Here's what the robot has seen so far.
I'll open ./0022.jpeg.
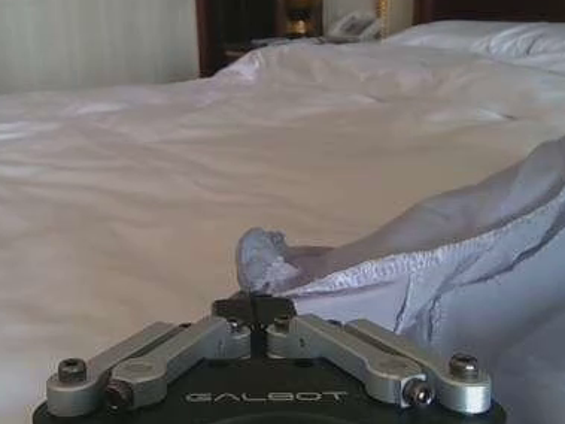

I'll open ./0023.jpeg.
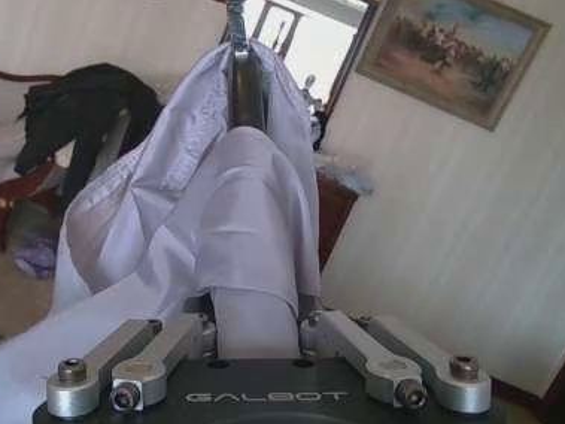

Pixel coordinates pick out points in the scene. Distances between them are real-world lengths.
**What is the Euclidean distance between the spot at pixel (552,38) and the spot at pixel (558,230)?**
Roughly 105.2 centimetres.

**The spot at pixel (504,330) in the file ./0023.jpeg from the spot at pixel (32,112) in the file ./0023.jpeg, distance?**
Roughly 287.3 centimetres.

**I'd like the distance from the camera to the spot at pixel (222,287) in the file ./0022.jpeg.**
Roughly 48.6 centimetres.

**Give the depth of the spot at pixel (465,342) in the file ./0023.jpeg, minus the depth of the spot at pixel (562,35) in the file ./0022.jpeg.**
194.9 centimetres.

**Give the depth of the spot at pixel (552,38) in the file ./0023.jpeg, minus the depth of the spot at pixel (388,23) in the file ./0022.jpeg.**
60.3 centimetres.

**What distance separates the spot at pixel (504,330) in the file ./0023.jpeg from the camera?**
Roughly 360.2 centimetres.

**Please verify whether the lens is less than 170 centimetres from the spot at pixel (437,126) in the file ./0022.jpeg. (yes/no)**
Yes.

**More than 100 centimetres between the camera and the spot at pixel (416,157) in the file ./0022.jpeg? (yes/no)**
No.

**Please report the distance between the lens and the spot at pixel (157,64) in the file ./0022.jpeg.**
Roughly 366.4 centimetres.

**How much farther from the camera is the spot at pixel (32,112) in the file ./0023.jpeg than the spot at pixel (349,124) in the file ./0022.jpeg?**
156.7 centimetres.

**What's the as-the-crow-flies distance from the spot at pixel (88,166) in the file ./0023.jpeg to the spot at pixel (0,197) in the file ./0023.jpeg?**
Roughly 49.5 centimetres.

